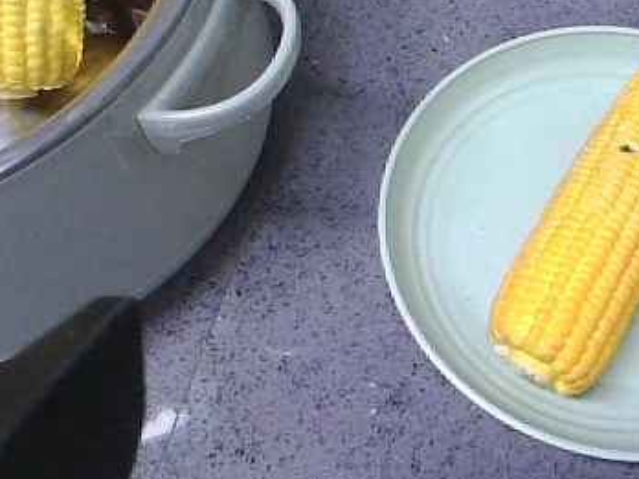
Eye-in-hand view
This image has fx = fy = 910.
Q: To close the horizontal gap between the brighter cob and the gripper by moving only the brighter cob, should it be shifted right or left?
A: Left.
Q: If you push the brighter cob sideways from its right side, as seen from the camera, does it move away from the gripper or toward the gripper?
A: Toward the gripper.
